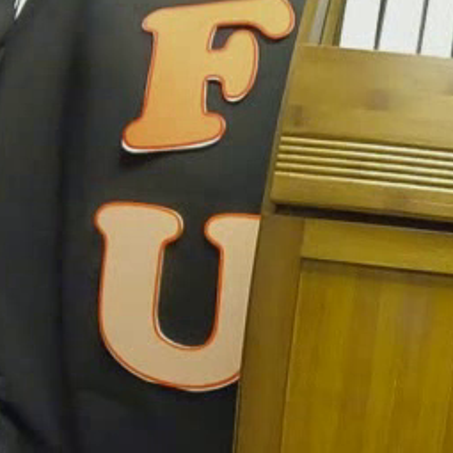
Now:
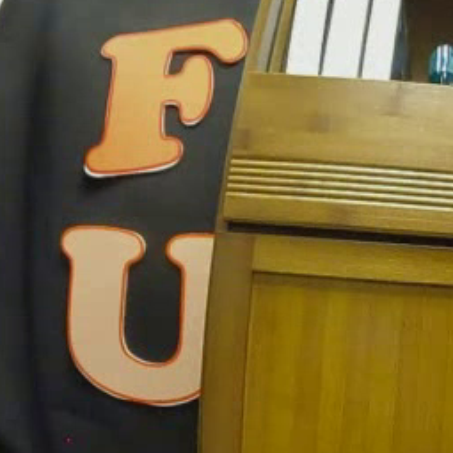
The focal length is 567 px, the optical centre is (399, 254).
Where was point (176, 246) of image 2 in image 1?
[215, 225]
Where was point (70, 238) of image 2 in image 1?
[105, 215]
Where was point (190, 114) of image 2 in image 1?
[234, 90]
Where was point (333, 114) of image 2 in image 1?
[392, 92]
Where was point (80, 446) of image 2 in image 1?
[108, 430]
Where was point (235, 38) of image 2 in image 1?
[282, 13]
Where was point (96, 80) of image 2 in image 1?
[137, 54]
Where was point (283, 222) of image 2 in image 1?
[335, 206]
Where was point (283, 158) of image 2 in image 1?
[338, 137]
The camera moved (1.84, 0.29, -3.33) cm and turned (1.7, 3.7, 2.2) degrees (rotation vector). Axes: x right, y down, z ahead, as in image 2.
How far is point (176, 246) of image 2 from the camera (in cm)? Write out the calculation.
In image 1: (215, 225)
Lens distortion: too large to triangulate
Depth by eye: about 82.3 cm
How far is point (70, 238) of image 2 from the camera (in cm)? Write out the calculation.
In image 1: (105, 215)
Lens distortion: too large to triangulate
Depth by eye: about 82.4 cm
